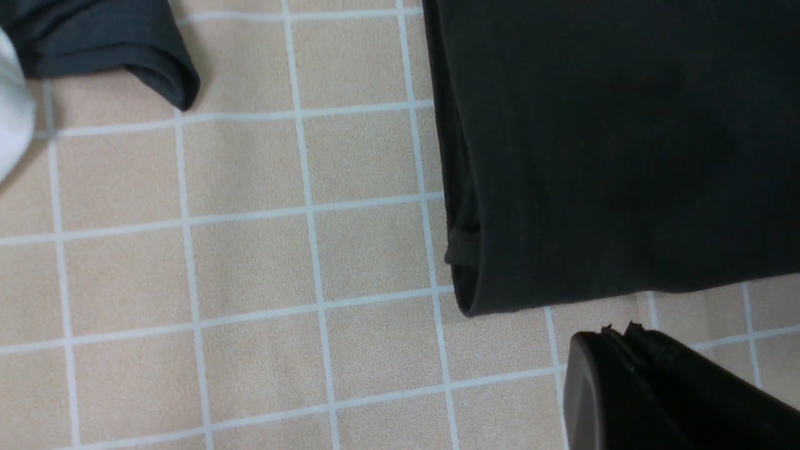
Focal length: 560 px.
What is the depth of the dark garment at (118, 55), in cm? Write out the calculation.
True size: about 6.3 cm
Edges: (18, 55), (189, 55)
Size in the image = 189 - 18 = 171 px
Depth = focal length * true size / size in the image = 560 * 6.3 / 171 = 20.6 cm
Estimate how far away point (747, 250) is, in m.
0.235
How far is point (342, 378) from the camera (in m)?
0.225
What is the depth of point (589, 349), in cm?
10.6
